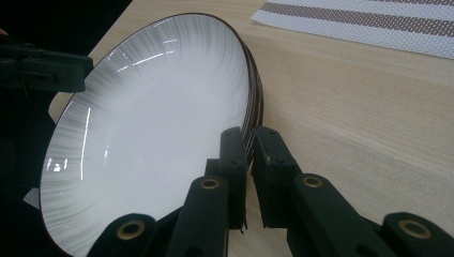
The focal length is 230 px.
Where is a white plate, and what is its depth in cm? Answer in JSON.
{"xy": [140, 125], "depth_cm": 20.1}
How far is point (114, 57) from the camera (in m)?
0.21
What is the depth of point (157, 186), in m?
0.17
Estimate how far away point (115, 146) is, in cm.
20.3
